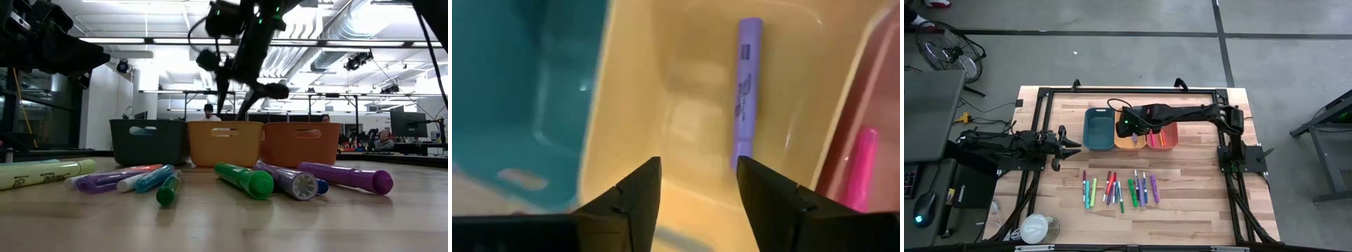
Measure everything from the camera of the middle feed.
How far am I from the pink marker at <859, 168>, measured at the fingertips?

0.135 m.

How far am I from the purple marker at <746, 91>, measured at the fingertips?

0.092 m.

